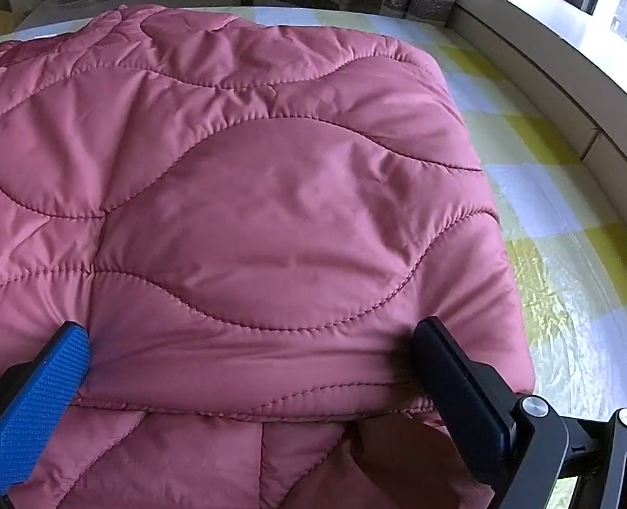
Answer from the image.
the spot at (410, 353) camera distance = 10.4 cm
the spot at (235, 214) range from camera = 10.7 cm
farther one between the spot at (187, 421) and the spot at (420, 156) = the spot at (420, 156)
farther object (the spot at (366, 28) | the spot at (34, 390)) = the spot at (366, 28)
